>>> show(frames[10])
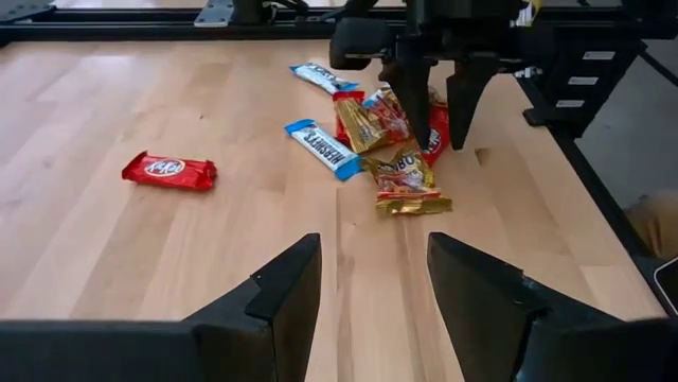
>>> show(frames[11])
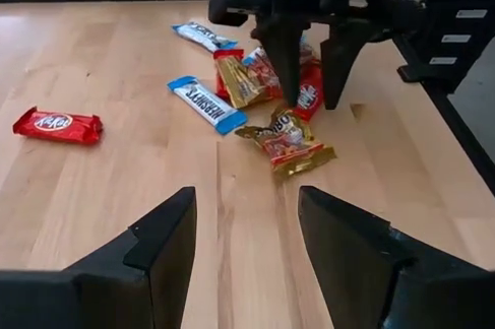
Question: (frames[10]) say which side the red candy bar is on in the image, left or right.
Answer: left

